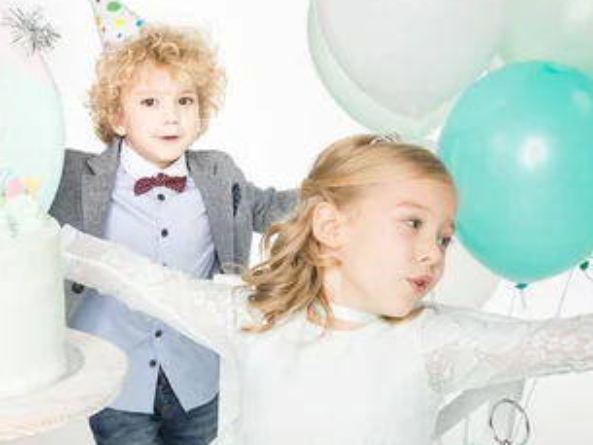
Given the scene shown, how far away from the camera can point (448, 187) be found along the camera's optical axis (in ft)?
6.99

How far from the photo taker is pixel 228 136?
5334 mm

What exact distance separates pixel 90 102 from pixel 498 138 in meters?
0.97

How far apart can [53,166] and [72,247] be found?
347mm

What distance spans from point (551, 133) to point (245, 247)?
0.89m

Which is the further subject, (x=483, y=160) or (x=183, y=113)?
(x=183, y=113)

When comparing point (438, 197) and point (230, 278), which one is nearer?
point (438, 197)

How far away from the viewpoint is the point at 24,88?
2.58 metres

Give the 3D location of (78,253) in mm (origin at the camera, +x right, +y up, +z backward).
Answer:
(-352, -50, -2322)

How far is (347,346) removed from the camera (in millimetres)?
2162

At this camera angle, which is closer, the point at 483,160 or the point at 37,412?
the point at 37,412

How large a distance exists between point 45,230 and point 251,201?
1.03m

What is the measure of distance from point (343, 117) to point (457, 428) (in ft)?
4.15

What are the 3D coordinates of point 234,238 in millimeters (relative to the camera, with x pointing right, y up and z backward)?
(-125, -31, -2884)

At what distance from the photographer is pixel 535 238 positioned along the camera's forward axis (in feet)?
7.51

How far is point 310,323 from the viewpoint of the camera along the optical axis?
2193 millimetres

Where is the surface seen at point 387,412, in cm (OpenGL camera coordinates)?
(14, -29, -216)

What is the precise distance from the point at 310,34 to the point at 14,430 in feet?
4.75

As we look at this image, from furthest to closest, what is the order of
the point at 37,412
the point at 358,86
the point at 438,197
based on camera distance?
the point at 358,86
the point at 438,197
the point at 37,412

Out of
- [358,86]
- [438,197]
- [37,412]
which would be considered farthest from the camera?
[358,86]

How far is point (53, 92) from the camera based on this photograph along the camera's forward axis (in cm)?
261

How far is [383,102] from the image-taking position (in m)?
2.48

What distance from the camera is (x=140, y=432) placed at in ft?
9.40
